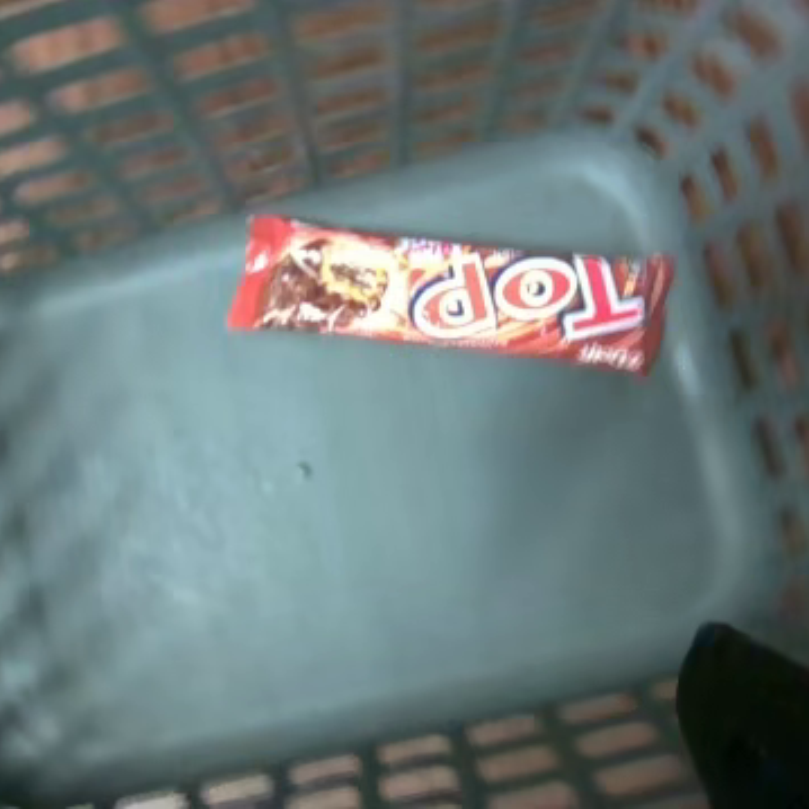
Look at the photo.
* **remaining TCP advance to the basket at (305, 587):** 17.8 centimetres
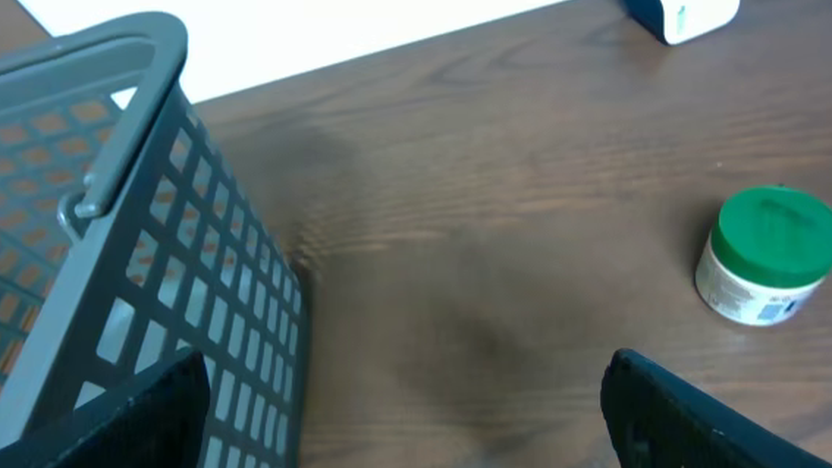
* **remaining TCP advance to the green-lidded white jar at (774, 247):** 18.2 centimetres
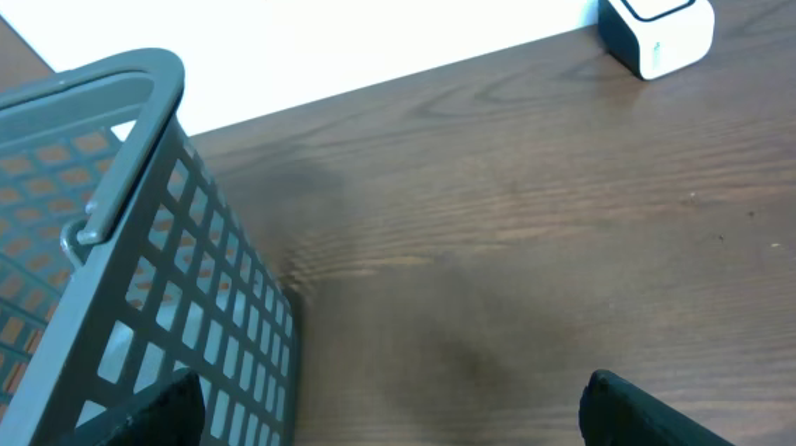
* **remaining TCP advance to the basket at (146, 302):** 11.3 centimetres
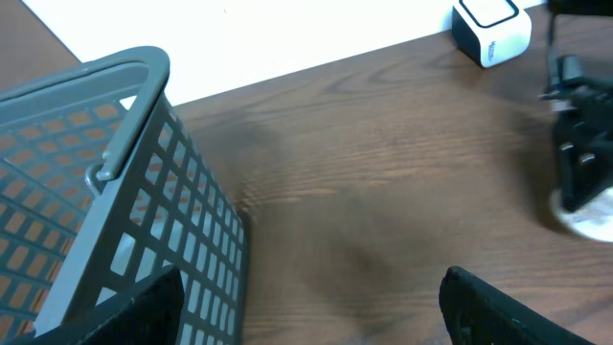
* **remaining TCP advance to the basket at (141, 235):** 10.6 centimetres
